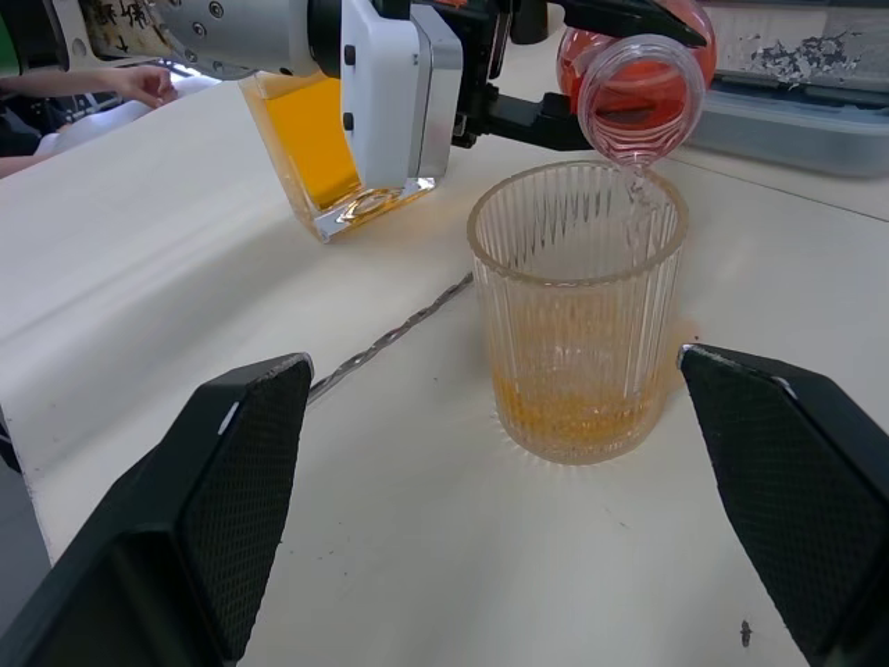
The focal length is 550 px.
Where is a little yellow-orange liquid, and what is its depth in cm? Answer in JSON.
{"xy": [570, 409], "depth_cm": 19.2}
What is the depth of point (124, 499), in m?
0.060
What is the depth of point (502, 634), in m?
0.174
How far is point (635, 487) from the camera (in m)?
0.203
